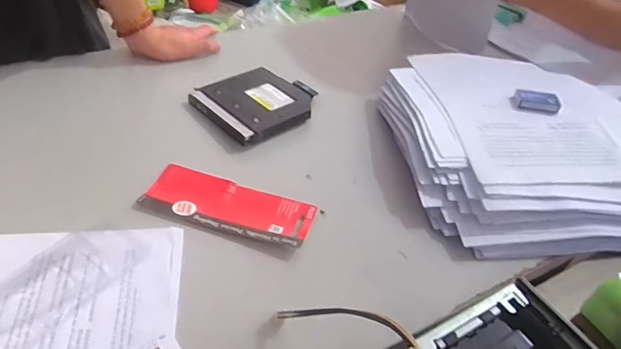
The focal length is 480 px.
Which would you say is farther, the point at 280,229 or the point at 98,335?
the point at 280,229

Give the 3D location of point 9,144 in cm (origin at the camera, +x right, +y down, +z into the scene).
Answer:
(-36.7, -3.7, 58.7)

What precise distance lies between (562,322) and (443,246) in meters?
0.178

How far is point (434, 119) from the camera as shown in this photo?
23.57 inches

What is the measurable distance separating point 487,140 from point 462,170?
68 millimetres

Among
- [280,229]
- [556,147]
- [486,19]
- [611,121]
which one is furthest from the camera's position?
[486,19]

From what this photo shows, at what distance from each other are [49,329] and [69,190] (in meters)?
0.207

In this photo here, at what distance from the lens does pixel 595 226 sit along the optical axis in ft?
1.850

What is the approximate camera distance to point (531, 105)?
0.648 m

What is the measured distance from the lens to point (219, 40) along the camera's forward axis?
0.803 metres

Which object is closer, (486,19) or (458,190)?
(458,190)

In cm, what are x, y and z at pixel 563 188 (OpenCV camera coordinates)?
(29.2, 1.6, 55.8)

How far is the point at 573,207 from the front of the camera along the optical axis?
55.1 cm

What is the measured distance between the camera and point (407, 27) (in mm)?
998

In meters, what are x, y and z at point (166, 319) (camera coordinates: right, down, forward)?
(-0.126, 0.127, 0.422)

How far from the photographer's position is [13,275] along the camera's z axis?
0.435 m

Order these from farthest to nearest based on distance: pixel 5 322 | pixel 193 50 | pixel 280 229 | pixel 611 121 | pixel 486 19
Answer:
pixel 486 19
pixel 193 50
pixel 611 121
pixel 280 229
pixel 5 322

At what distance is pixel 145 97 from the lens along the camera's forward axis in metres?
0.655

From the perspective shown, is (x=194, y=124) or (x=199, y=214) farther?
(x=194, y=124)

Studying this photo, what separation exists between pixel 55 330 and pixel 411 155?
0.405 meters

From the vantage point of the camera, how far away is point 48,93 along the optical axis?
0.645 m

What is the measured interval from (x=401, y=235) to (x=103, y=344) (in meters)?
0.312

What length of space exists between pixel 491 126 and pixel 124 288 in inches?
18.01
